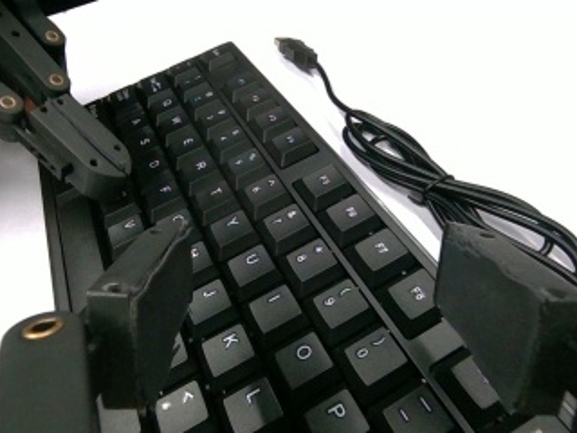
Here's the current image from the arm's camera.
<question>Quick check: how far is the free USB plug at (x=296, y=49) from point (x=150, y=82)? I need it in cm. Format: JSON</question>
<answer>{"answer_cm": 9.0}</answer>
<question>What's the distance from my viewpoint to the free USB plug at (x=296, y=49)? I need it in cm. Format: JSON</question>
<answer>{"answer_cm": 24.0}</answer>
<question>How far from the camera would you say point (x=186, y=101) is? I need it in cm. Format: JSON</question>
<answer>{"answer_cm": 20.8}</answer>
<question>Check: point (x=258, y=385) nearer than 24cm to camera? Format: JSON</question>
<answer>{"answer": true}</answer>
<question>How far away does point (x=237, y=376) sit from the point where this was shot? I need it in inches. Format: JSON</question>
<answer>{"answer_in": 4.6}</answer>
